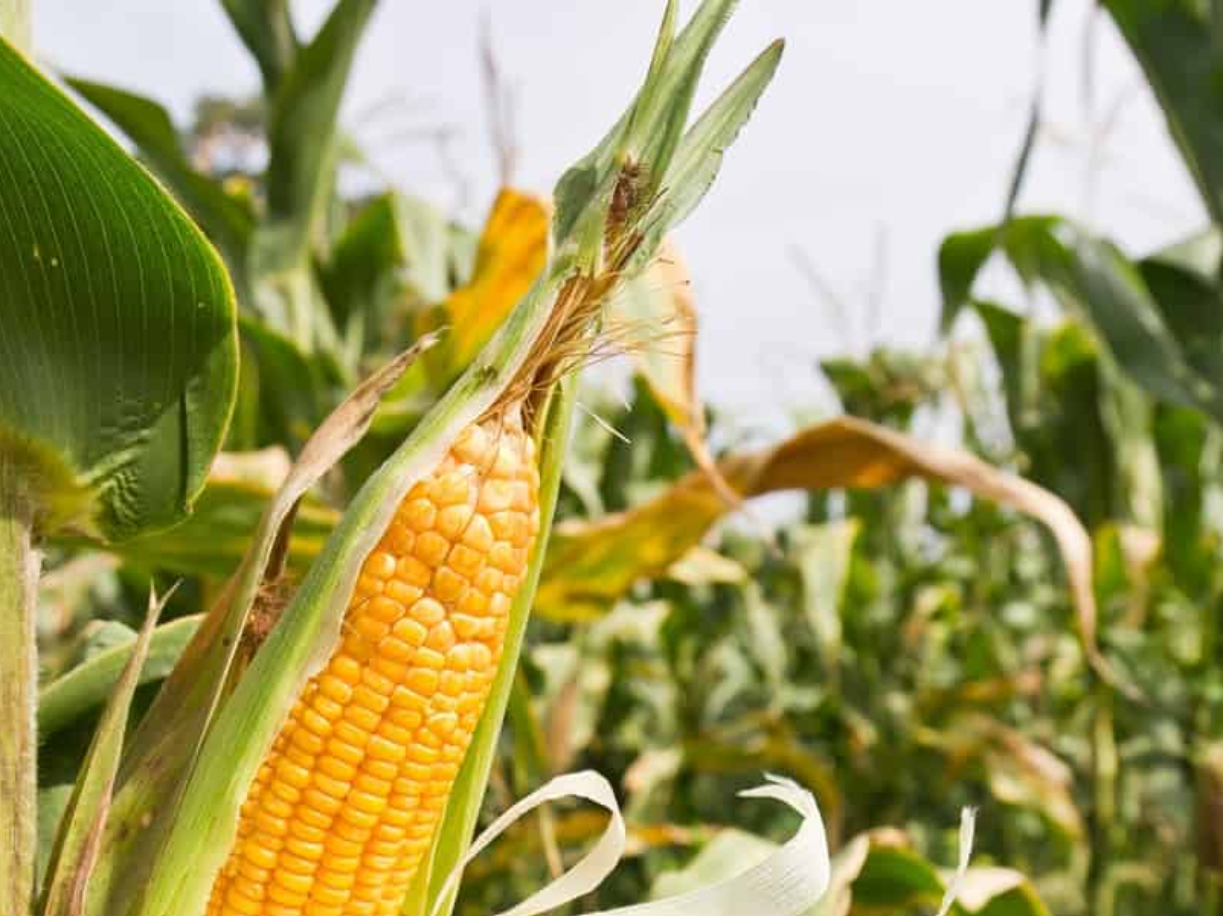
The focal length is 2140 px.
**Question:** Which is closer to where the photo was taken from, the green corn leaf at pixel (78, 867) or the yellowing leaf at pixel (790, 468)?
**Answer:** green corn leaf

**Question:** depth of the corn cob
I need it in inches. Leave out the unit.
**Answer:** 22.3

